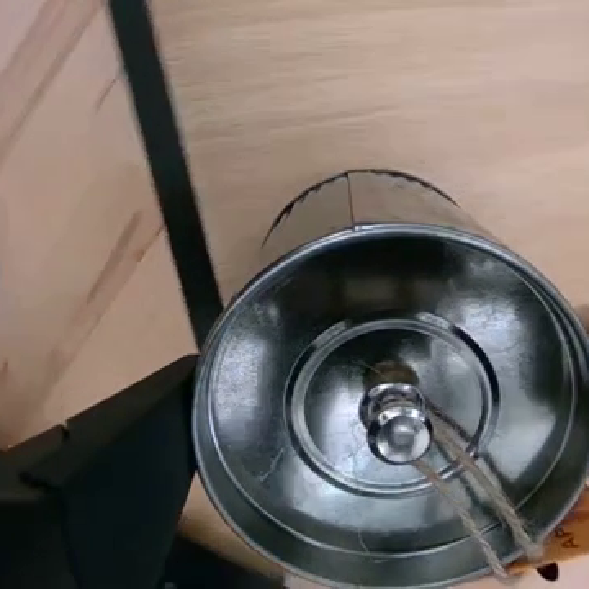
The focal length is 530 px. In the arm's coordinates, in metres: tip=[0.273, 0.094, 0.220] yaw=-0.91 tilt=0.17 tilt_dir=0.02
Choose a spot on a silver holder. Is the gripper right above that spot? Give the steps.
Silver holder: pixel (396, 416)
Going straight down, the gripper lands at: (396, 383)
Gap right in the picture ≈ -0.005 m
Gap up in the picture ≈ 0.002 m
Picture right, in the arm's axes = (cos(yaw), sin(yaw)) = (cos(-0.91), sin(-0.91)) = (0.614, -0.790)
Picture up, in the arm's axes = (-sin(yaw), cos(yaw)) = (0.790, 0.614)
Move = gap right × picture right + gap up × picture up = -0.005 × (0.614, -0.790) + 0.002 × (0.790, 0.614) = (-0.001, 0.005) m
Target = tip + move = (0.273, 0.094) + (-0.001, 0.005) = (0.272, 0.099) m
Length of the move = √((-0.001)² + 0.005²) = 0.005 m
Lined up (within 0.02 m)? 0.005 < 0.02, so yes
